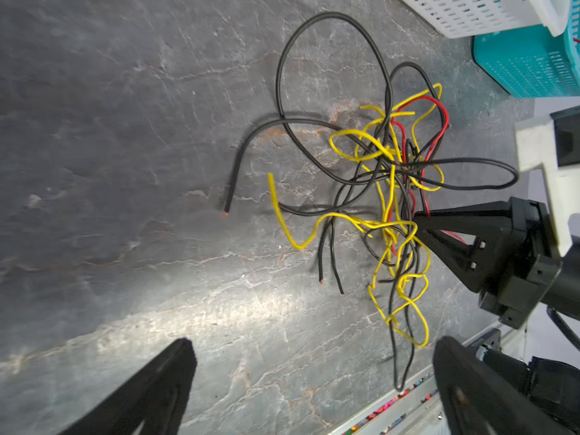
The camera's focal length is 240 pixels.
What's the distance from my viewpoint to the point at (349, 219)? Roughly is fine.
8 inches

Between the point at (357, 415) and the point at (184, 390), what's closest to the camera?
The point at (184, 390)

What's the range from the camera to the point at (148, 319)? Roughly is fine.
6 inches

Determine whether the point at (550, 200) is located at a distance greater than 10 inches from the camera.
Nope

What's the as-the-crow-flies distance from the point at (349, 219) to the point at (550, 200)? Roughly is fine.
5 inches

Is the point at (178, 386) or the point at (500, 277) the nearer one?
The point at (178, 386)

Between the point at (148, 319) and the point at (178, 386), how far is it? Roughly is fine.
3 inches

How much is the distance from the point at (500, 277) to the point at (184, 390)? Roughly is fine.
9 inches

